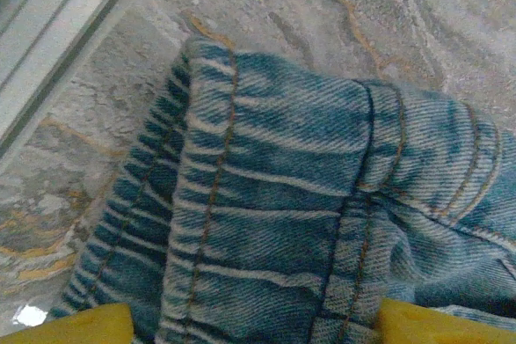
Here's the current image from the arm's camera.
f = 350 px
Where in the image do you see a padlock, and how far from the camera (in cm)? not in the image
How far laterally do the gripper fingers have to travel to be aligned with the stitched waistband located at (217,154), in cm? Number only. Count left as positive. 0.7
